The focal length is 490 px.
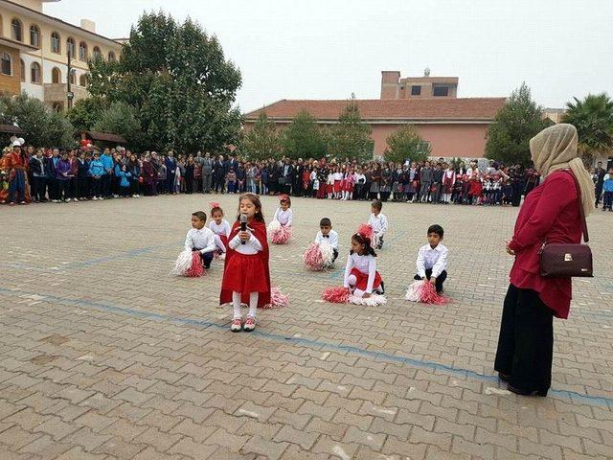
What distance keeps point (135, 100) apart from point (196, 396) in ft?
88.6

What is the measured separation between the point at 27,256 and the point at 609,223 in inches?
673

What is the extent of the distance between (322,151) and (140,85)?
1437 cm

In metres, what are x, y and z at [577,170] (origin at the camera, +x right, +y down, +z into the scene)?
(1.94, -0.43, 3.49)

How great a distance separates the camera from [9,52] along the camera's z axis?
3553 centimetres

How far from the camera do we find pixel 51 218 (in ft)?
43.1

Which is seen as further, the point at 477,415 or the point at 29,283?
the point at 29,283

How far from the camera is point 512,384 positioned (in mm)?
3775

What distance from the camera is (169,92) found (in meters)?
26.4

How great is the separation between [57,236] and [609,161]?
38576mm

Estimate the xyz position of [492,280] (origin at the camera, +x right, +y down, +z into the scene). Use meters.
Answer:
(2.94, 0.79, 7.68)

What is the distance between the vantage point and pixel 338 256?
30.6 feet

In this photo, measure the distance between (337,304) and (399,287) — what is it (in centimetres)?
137

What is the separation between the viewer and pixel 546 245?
11.5 ft

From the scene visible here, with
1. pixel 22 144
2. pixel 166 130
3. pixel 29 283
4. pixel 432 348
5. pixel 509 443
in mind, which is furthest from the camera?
pixel 166 130

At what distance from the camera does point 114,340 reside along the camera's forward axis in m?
4.58

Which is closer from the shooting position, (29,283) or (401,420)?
(401,420)

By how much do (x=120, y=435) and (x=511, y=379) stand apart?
287 cm

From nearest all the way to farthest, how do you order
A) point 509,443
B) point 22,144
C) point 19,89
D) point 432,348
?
point 509,443 → point 432,348 → point 22,144 → point 19,89

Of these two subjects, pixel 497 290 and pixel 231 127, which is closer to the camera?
pixel 497 290

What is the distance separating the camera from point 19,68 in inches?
1444

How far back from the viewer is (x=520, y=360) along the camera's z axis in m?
3.71

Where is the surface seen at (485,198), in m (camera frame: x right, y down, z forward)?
(8.41, -1.47, 22.86)
